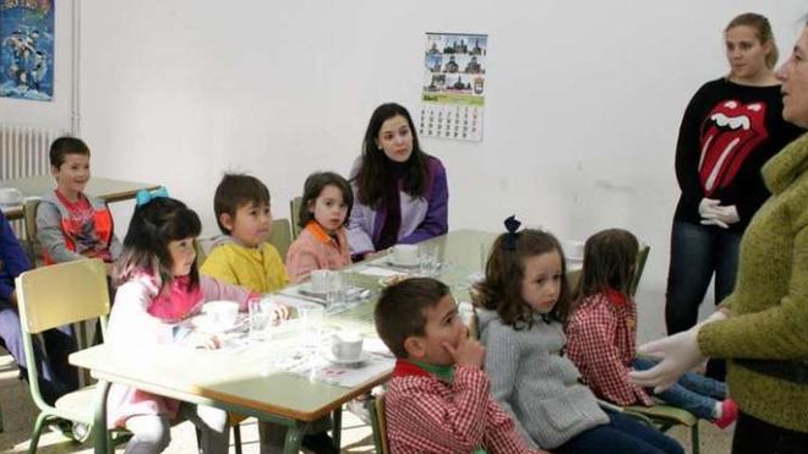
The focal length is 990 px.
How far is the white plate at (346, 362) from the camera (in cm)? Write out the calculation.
Opposite edges: (321, 355), (371, 356)
Actual size ≈ 12.1 cm
Apparent size = √((371 - 321)² + (356 - 355)²) = 50 px
Distance = focal length × actual size / apparent size = 990 × 12.1 / 50 = 239.6 cm
